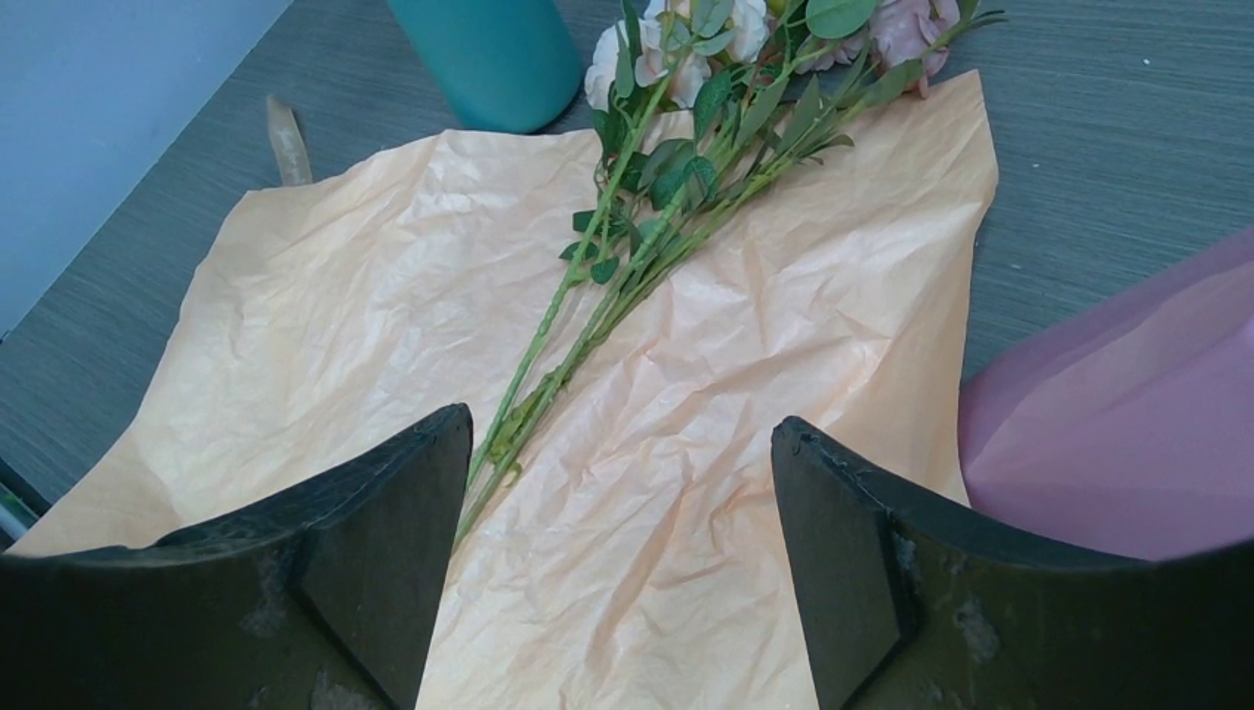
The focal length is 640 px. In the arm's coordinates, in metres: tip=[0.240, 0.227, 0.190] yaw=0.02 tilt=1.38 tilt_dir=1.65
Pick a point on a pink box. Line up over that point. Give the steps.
Pink box: pixel (1108, 413)
Going straight down, the gripper lands at: (731, 560)
Gap right in the image ~ 0.108 m
Gap up in the image ~ 0.001 m
Image right, in the arm's axes = (cos(yaw), sin(yaw)) = (cos(0.02), sin(0.02)) = (1.000, 0.020)
Image up, in the arm's axes = (-sin(yaw), cos(yaw)) = (-0.020, 1.000)
Move = gap right * image right + gap up * image up = 0.108 * (1.000, 0.020) + 0.001 * (-0.020, 1.000) = (0.108, 0.003) m
Target = tip + move = (0.240, 0.227) + (0.108, 0.003) = (0.348, 0.230) m
Length of the move = sqrt(0.108**2 + 0.003**2) = 0.108 m
Lined up before moving (within 0.02 m)? 0.108 >= 0.02, so no
